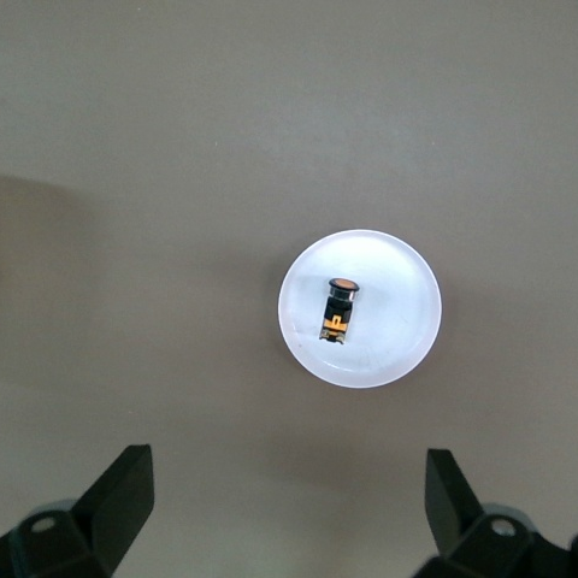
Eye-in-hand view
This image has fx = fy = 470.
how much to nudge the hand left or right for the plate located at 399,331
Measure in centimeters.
10.2cm to the right, roughly.
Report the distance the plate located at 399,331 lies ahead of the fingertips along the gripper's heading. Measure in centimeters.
It's 38.2cm.
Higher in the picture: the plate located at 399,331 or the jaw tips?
The plate located at 399,331 is higher in the picture.
